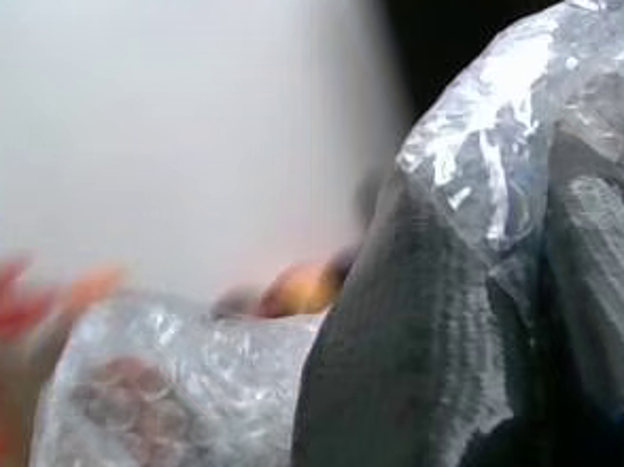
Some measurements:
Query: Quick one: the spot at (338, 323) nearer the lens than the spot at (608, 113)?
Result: yep
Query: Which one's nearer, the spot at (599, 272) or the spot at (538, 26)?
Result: The spot at (599, 272), by the look of it.
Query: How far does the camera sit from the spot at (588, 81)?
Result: 3.8 inches or so.
